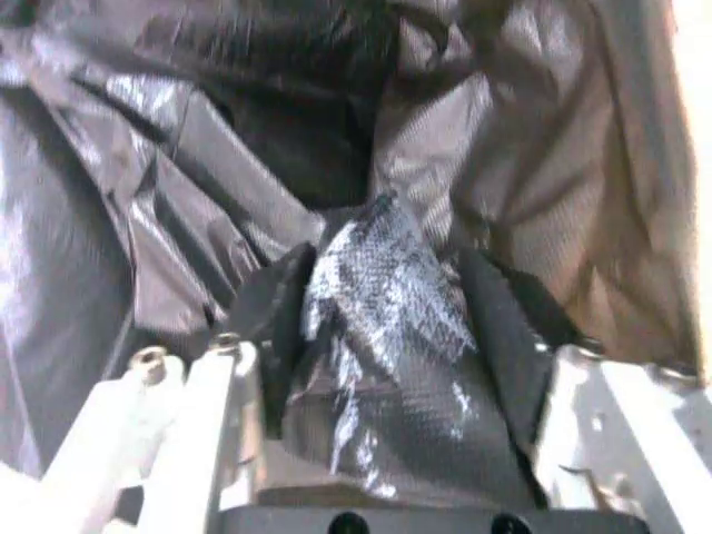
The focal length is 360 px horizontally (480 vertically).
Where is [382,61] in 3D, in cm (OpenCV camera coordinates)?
(1.5, -8.1, 18.8)

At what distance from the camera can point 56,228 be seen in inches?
6.43

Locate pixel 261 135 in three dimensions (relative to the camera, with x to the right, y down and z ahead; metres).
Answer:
(-0.045, -0.049, 0.175)

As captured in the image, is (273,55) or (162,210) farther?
(273,55)

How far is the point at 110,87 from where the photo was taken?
0.177 m

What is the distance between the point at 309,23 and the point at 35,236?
5.93 inches

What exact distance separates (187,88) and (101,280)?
0.260 ft

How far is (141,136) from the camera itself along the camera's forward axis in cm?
16.8

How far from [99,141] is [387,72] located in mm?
144

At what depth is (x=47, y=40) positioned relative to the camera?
6.85 inches

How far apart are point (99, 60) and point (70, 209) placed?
59 mm

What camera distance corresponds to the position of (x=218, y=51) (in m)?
0.184

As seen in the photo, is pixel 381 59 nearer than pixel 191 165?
No

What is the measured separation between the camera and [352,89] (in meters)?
0.188

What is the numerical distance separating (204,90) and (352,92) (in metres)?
0.074

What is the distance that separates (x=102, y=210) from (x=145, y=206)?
0.027 m

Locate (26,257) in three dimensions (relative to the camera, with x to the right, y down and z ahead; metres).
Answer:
(-0.146, -0.004, 0.159)

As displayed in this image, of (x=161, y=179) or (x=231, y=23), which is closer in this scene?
(x=161, y=179)

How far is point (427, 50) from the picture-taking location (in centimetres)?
18.4

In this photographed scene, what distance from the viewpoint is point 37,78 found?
17.2cm

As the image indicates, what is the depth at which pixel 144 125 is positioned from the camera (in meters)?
0.171
